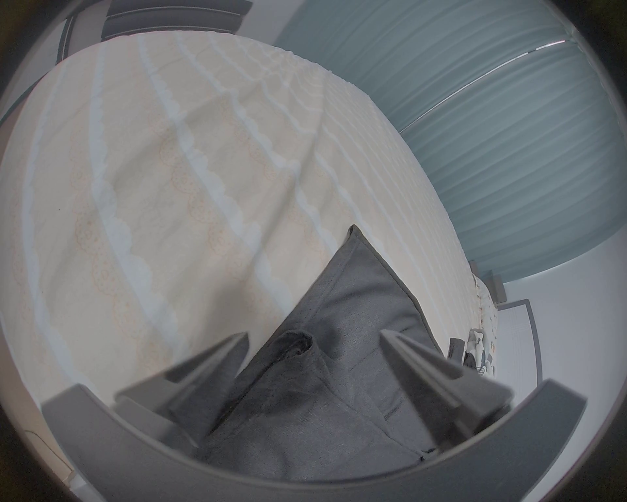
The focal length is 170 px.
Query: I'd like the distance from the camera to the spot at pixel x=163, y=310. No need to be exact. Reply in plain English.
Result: The spot at pixel x=163, y=310 appears at a camera distance of 7 cm.
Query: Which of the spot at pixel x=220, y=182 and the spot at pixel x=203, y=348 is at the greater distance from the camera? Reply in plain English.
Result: Checking the spot at pixel x=220, y=182 against the spot at pixel x=203, y=348, the farther from the camera turns out to be the spot at pixel x=220, y=182.
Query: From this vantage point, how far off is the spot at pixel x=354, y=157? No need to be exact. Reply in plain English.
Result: The distance between the lens and the spot at pixel x=354, y=157 is 27 cm.
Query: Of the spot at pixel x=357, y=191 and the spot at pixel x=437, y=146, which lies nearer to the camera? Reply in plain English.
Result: Between the spot at pixel x=357, y=191 and the spot at pixel x=437, y=146, the one closer to the camera is the spot at pixel x=357, y=191.
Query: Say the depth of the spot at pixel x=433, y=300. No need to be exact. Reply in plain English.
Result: The spot at pixel x=433, y=300 has a depth from the camera of 30 cm.
